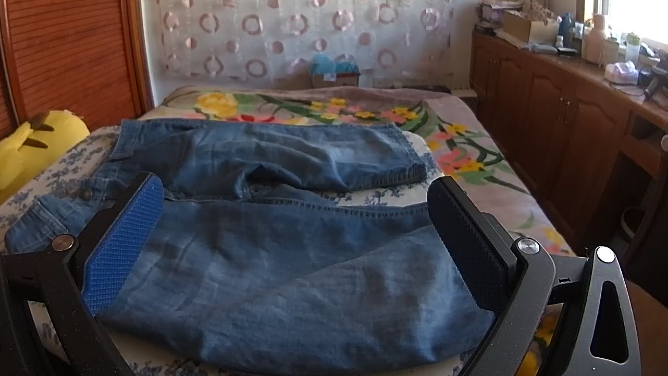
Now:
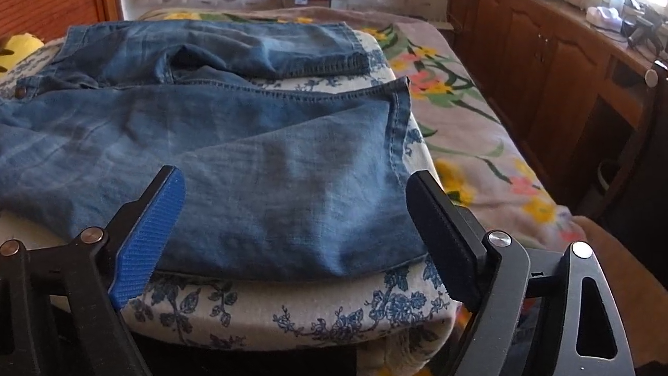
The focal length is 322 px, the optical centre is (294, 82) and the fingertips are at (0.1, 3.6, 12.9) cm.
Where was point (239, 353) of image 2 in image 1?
out of view
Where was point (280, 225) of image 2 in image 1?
[387, 333]
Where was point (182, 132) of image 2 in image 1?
[274, 252]
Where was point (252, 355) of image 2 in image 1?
out of view
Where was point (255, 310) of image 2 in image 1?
out of view
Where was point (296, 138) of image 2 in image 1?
[389, 261]
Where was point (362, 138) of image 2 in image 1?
[440, 256]
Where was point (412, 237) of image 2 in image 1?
[482, 328]
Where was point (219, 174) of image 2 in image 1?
[330, 297]
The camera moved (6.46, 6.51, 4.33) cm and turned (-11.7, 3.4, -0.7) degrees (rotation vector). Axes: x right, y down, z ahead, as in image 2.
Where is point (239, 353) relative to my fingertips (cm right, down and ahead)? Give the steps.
Match in image 1: out of view, so can't triangulate
Estimated depth ≈ 14.6 cm
Right of the camera ≈ -3.4 cm
Down from the camera ≈ 16.9 cm
Offset = (right, down, depth) - fingertips = (-3.4, 16.9, 14.6) - (0.1, 3.6, 12.9) = (-3.5, 13.3, 1.7) cm
Between the fingers? no
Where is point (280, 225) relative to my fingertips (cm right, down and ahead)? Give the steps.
Match in image 1: (387, 333)
Lens distortion: too large to triangulate
Estimated depth ≈ 17.4 cm
Right of the camera ≈ -0.8 cm
Down from the camera ≈ 8.3 cm
Offset = (right, down, depth) - fingertips = (-0.8, 8.3, 17.4) - (0.1, 3.6, 12.9) = (-0.9, 4.7, 4.5) cm
Between the fingers? no
